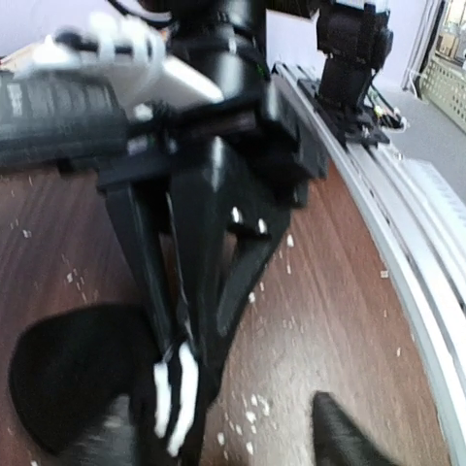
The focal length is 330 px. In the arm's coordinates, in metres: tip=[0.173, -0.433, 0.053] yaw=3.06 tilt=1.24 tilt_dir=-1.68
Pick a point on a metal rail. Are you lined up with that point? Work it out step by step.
Metal rail: at (459, 293)
Going straight down, the gripper lands at: (217, 437)
Offset right in the image ~ 0.172 m
Offset up in the image ~ 0.081 m
Image right, in the arm's axes = (cos(yaw), sin(yaw)) = (cos(3.06), sin(3.06)) = (-0.997, 0.082)
Image up, in the arm's axes = (-sin(yaw), cos(yaw)) = (-0.082, -0.997)
Move = offset right * image right + offset up * image up = 0.172 * (-0.997, 0.082) + 0.081 * (-0.082, -0.997) = (-0.178, -0.067) m
Target = tip + move = (0.173, -0.433) + (-0.178, -0.067) = (-0.005, -0.500) m
Length of the move = sqrt((-0.178)**2 + (-0.067)**2) = 0.190 m
Lined up (within 0.02 m)? 0.190 >= 0.02, so no
